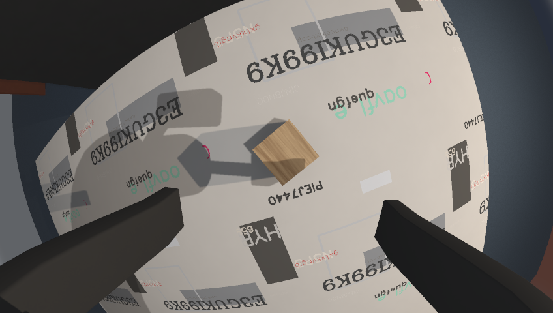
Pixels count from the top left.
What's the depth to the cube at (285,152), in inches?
8.1 inches or so.
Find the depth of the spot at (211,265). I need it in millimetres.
Its depth is about 286 millimetres.
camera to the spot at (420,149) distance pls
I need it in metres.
0.242 metres from the camera.
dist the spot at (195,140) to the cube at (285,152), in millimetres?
The distance is about 131 millimetres.
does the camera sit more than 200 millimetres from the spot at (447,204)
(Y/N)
Y.
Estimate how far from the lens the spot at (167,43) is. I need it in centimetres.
It's about 24.4 centimetres away.
